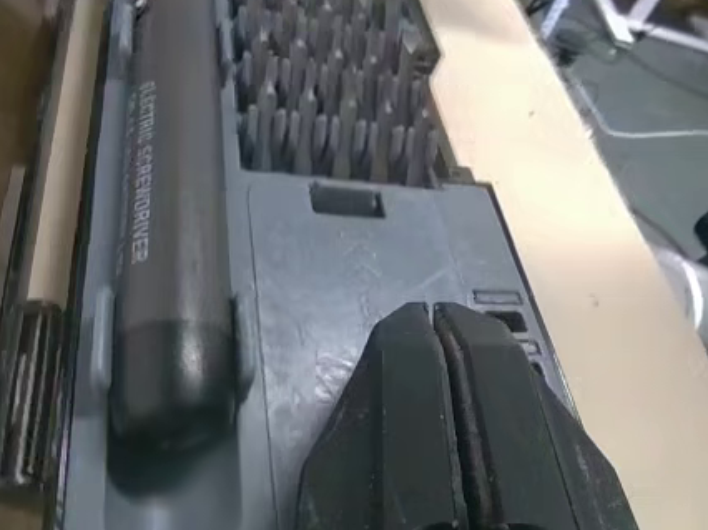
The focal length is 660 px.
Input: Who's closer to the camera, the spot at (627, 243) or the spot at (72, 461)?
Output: The spot at (72, 461).
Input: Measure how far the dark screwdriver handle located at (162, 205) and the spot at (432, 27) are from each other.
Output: 14.0 cm.
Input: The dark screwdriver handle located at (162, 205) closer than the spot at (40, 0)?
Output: Yes.
